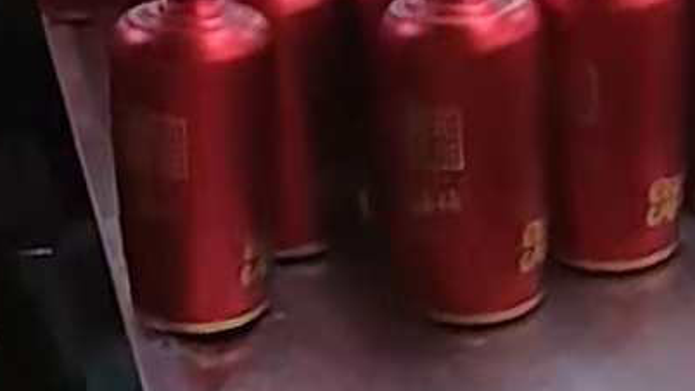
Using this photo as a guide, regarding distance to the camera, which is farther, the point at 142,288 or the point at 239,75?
the point at 142,288

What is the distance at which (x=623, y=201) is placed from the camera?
2.090 ft

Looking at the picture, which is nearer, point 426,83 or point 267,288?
point 426,83

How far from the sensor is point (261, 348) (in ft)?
2.025

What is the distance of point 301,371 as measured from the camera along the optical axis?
598 millimetres

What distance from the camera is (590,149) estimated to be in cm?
62.9

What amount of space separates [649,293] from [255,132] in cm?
23.5

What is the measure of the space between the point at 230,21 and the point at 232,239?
0.418 ft

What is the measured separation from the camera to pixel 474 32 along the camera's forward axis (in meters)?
0.570

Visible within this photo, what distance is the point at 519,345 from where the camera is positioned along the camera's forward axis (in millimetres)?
593

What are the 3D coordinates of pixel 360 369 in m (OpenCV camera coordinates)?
(0.007, 0.090, 0.602)

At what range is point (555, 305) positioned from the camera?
631 millimetres

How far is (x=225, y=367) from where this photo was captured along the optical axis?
607 mm

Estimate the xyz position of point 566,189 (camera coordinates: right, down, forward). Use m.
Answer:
(0.120, -0.003, 0.631)

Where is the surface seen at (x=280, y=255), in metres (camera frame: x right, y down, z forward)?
(-0.039, 0.035, 0.685)

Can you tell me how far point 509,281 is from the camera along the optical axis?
0.602 meters

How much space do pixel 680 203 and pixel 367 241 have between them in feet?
0.589

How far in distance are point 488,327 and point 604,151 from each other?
11.7cm

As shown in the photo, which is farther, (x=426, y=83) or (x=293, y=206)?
(x=293, y=206)

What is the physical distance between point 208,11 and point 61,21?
23.97 inches

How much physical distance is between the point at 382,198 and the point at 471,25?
0.462 ft
